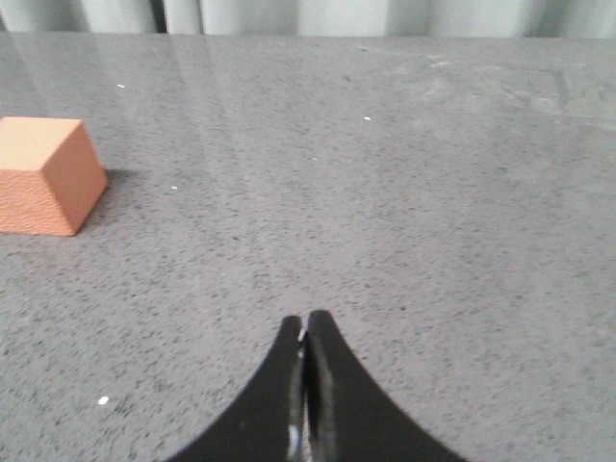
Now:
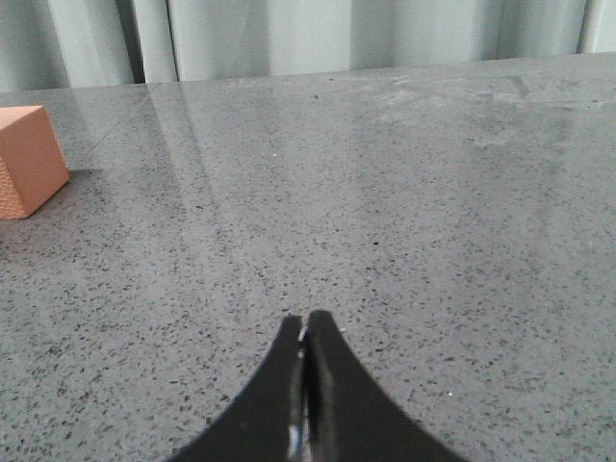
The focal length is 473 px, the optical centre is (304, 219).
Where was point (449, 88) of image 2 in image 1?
[486, 80]
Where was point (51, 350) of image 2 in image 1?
[117, 413]
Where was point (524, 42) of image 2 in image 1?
[573, 20]
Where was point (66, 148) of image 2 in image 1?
[98, 135]
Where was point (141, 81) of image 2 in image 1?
[163, 29]
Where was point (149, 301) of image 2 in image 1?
[198, 363]
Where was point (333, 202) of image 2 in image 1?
[363, 247]
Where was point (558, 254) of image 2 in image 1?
[567, 344]
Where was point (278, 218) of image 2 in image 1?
[311, 263]
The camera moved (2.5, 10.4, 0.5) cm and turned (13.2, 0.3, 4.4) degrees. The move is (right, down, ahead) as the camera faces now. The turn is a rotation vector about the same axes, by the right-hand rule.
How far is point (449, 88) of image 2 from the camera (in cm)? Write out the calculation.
Same point in image 1: (486, 80)
Lens distortion: small
With the camera's turn undone = (486, 80) rotated by (-13.2, -0.3, -4.4) degrees = (469, 180)
Disparity in y = 180 - 88 = 92 px
Pixels from centre = 180 - 219 = -39 px
Depth = (focal length * move down - pixels from centre * move ahead) / disparity = (473 * 10.4 - (-39) * 0.5) / 92 = (4919.2 - (-19.5)) / 92 = 4938.7 / 92 = 53.7 cm
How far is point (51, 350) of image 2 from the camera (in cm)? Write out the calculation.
Same point in image 1: (117, 413)
Lens distortion: small
With the camera's turn undone = (117, 413) rotated by (-13.2, -0.3, -4.4) degrees = (110, 574)
Disparity in y = 574 - 350 = 224 px
Pixels from centre = 574 - 219 = 355 px
Depth = (focal length * move down - pixels from centre * move ahead) / disparity = (473 * 10.4 - 355 * 0.5) / 224 = (4919.2 - 177.5) / 224 = 4741.7 / 224 = 21.2 cm
